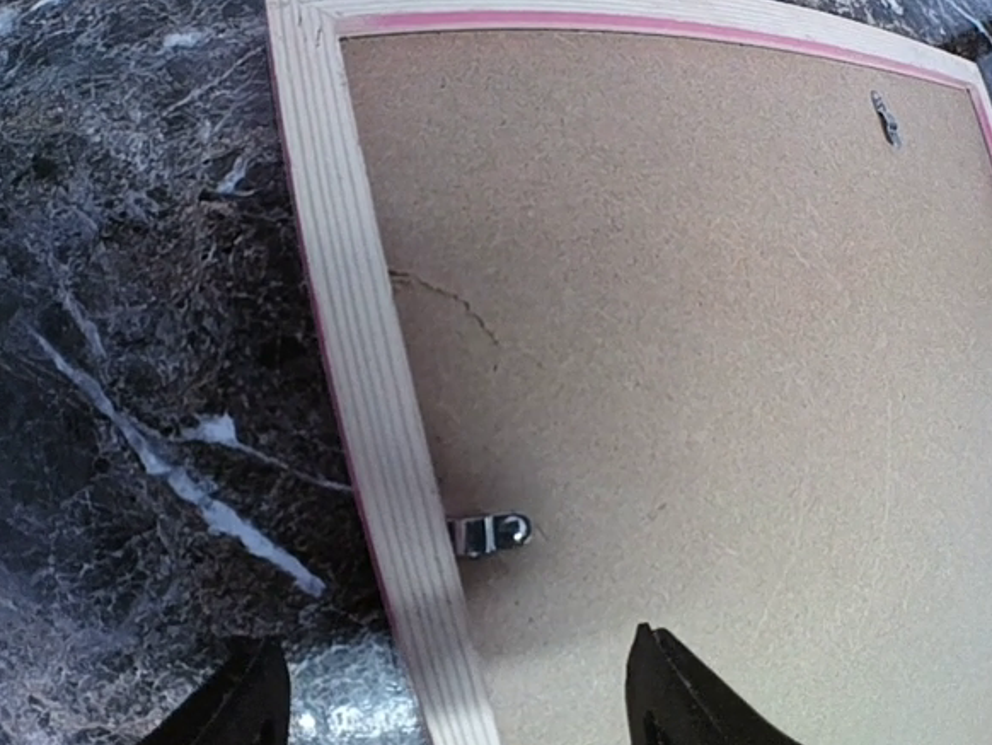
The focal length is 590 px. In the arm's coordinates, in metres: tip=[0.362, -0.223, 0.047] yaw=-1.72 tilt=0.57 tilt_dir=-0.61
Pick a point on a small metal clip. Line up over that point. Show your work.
Small metal clip: pixel (478, 537)
Where the gripper would land: (431, 626)
Error right in the image ~ 0.010 m
Error up in the image ~ 0.018 m
Image right, in the arm's axes = (cos(yaw), sin(yaw)) = (cos(-1.72), sin(-1.72)) = (-0.149, -0.989)
Image up, in the arm's axes = (-sin(yaw), cos(yaw)) = (0.989, -0.149)
Move = error right * image right + error up * image up = 0.010 * (-0.149, -0.989) + 0.018 * (0.989, -0.149) = (0.016, -0.013) m
Target = tip + move = (0.362, -0.223) + (0.016, -0.013) = (0.378, -0.236) m
Distance to move = sqrt(0.016**2 + (-0.013)**2) = 0.021 m
Lined up to begin with (within 0.02 m)? 0.021 >= 0.02, so no
